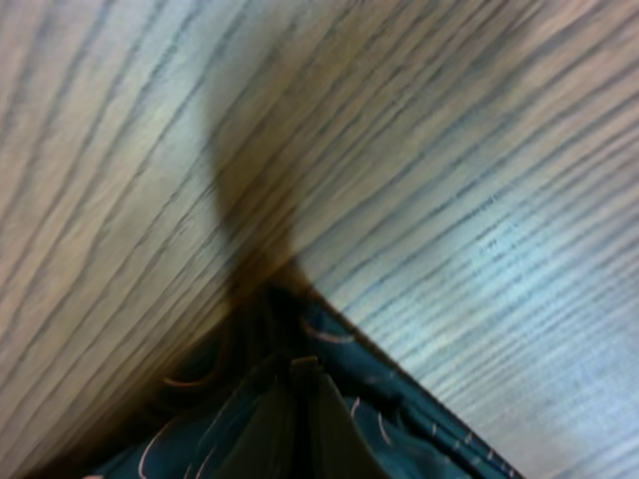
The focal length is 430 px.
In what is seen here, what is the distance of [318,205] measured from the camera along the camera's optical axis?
0.14 m

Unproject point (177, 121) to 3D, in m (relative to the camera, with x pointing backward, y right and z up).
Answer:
(-0.125, -0.042, 0.035)

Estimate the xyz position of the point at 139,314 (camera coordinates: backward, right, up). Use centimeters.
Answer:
(-15.7, -6.7, -2.8)

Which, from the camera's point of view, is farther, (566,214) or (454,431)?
(454,431)

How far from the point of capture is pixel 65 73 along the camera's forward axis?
11.9cm

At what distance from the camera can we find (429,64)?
119 mm

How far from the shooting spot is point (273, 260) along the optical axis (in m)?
0.15

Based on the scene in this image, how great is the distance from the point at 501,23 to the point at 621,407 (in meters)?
0.16

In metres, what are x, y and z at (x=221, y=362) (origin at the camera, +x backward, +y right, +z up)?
(-0.164, -0.038, -0.047)

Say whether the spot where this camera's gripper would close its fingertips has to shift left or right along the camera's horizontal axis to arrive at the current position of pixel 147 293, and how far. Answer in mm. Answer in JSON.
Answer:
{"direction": "left", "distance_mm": 58}

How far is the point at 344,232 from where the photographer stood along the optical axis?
142 millimetres

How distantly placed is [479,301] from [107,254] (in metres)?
0.13

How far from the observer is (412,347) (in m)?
0.16

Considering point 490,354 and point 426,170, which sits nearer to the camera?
point 426,170

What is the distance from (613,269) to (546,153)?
1.99 inches

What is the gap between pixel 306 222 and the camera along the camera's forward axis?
0.14m

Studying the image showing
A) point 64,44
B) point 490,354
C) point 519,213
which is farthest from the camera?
point 490,354

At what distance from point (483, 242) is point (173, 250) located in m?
0.10

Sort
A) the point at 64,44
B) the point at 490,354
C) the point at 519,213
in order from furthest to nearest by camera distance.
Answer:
the point at 490,354 → the point at 519,213 → the point at 64,44

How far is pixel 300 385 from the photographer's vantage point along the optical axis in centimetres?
8.4

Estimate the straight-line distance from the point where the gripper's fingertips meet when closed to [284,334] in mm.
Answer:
61

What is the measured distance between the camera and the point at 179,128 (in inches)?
4.97

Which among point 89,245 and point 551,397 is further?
point 551,397

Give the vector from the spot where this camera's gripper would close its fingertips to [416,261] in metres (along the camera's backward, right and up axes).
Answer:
(-0.052, 0.037, 0.027)

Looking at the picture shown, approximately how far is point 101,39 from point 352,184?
8.2 centimetres

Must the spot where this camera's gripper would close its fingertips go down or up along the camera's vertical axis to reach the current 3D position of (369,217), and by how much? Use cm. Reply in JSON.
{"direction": "up", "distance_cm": 4.2}

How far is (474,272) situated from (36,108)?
14.7 centimetres
